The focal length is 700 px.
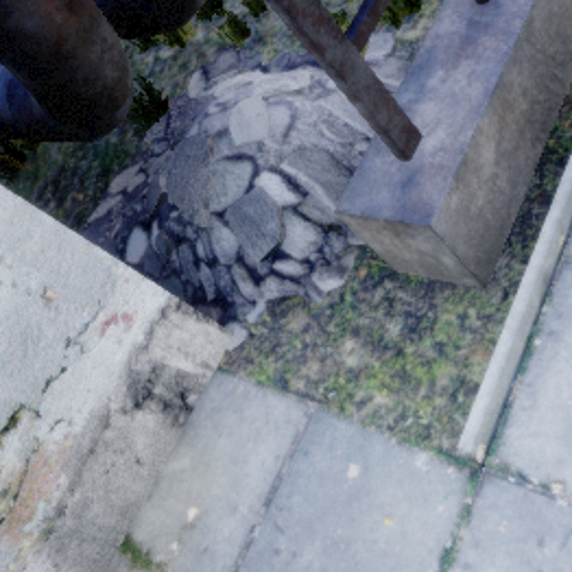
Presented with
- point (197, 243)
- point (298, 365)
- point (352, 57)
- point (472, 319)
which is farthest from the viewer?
point (197, 243)

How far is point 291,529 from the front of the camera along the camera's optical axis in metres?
3.34

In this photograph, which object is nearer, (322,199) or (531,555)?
(531,555)

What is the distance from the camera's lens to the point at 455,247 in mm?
3009

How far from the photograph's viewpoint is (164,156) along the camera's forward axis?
5656 mm

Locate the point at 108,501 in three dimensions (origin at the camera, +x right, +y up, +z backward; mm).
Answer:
(-857, -1068, -3884)

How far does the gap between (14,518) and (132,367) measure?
2.69 feet

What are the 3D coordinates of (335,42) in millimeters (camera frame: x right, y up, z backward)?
(203, 967, -2687)

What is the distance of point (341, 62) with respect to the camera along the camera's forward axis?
2.73 metres

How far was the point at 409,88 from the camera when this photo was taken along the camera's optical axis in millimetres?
3376

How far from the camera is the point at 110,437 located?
12.5 ft

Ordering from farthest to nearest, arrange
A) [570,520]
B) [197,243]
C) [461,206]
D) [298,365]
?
[197,243] → [298,365] → [461,206] → [570,520]

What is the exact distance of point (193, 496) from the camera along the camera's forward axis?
150 inches

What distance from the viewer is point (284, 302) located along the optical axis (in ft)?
13.4

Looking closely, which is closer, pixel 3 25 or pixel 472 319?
pixel 472 319

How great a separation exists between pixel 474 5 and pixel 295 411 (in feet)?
7.46

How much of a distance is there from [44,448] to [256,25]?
398 cm

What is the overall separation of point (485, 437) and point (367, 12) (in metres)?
1.82

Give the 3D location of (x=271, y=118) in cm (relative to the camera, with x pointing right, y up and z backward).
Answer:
(-6, 105, -434)

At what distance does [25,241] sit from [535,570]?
100.0 inches

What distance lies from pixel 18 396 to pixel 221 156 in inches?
68.4

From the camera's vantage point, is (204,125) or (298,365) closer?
(298,365)

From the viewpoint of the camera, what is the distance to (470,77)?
3139 mm
